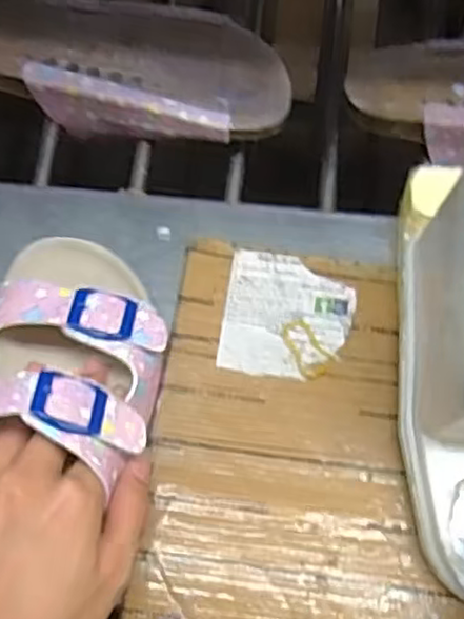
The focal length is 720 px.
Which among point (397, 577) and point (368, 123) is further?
point (368, 123)

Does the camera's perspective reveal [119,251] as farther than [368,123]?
No

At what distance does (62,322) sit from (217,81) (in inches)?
8.45

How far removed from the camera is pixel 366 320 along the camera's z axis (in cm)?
40.9

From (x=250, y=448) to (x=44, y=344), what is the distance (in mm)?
126

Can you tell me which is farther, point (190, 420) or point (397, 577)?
point (190, 420)

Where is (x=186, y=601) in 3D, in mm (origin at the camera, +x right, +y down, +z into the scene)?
(-23, 146, 342)

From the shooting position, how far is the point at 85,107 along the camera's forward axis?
0.498 metres

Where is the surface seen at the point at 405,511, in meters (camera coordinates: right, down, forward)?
(0.090, 0.104, 0.360)

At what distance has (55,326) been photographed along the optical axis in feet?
1.200

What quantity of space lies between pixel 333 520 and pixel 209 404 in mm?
91

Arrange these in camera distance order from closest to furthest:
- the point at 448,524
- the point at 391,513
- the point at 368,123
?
the point at 448,524 → the point at 391,513 → the point at 368,123

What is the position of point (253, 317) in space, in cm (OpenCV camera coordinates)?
(1.2, 0.6, 40.9)

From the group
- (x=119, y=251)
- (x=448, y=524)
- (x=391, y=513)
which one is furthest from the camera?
(x=119, y=251)

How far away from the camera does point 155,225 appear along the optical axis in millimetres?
437

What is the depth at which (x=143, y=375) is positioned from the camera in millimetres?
369

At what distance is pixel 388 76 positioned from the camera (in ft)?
1.662

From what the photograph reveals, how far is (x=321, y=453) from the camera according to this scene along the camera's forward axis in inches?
14.86

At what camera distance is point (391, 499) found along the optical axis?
1.193 ft

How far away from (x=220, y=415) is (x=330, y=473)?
67mm

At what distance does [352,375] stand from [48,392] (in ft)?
0.546

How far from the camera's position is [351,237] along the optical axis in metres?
0.435

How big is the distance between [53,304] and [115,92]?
17.7 centimetres
